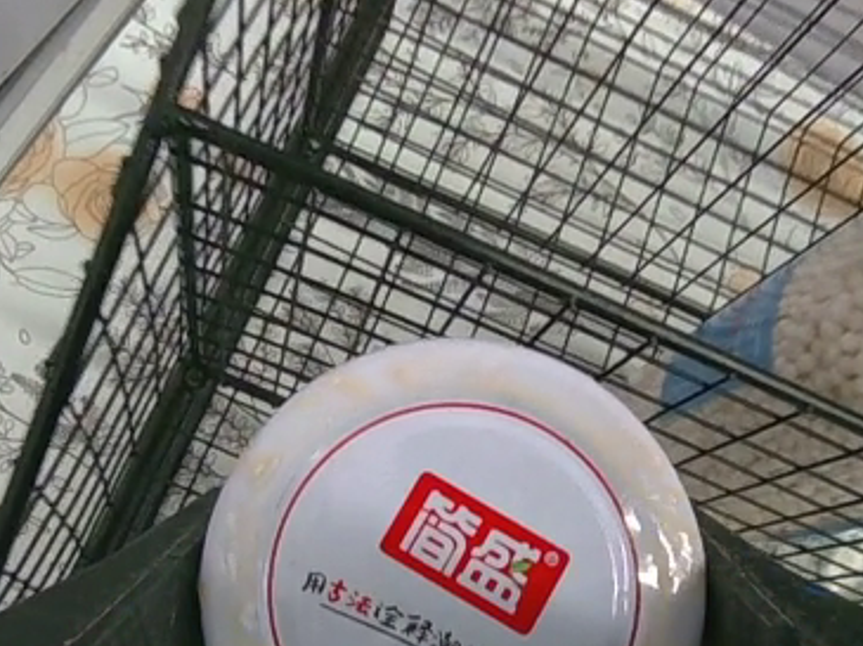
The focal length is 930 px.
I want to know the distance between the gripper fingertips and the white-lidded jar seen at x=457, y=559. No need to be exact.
0.04m
